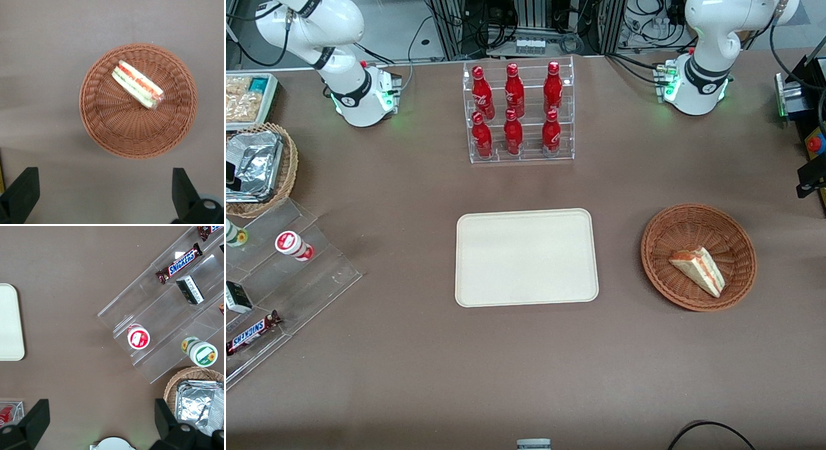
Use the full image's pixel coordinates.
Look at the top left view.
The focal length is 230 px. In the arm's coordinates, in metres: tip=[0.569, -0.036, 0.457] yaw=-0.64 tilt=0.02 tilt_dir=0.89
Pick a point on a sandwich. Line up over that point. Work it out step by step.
Sandwich: at (137, 84)
Spot straight below the gripper: (118, 94)
Error right in the image ≈ 0.044 m
Error up in the image ≈ 0.033 m
Image right, in the arm's axes = (cos(yaw), sin(yaw)) = (cos(-0.64), sin(-0.64)) = (0.802, -0.597)
Image up, in the arm's axes = (-sin(yaw), cos(yaw)) = (0.597, 0.802)
Move = error right × image right + error up × image up = 0.044 × (0.802, -0.597) + 0.033 × (0.597, 0.802) = (0.055, 0.000) m
New position = tip + move = (0.569, -0.036) + (0.055, 0.000) = (0.624, -0.036) m
Distance to move = √(0.055² + 0.000²) = 0.055 m
Lined up to begin with (within 0.02 m)? 0.055 ≥ 0.02, so no
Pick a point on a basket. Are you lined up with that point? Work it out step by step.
Basket: at (117, 124)
Spot straight below the gripper: (118, 94)
Error right in the image ≈ -0.005 m
Error up in the image ≈ -0.084 m
Image right, in the arm's axes = (cos(yaw), sin(yaw)) = (cos(-0.64), sin(-0.64)) = (0.802, -0.597)
Image up, in the arm's axes = (-sin(yaw), cos(yaw)) = (0.597, 0.802)
Move = error right × image right + error up × image up = -0.005 × (0.802, -0.597) + (-0.084) × (0.597, 0.802) = (-0.054, -0.064) m
New position = tip + move = (0.569, -0.036) + (-0.054, -0.064) = (0.515, -0.100) m
Distance to move = √((-0.054)² + (-0.064)²) = 0.084 m
Lined up (within 0.02 m)? 0.084 ≥ 0.02, so no
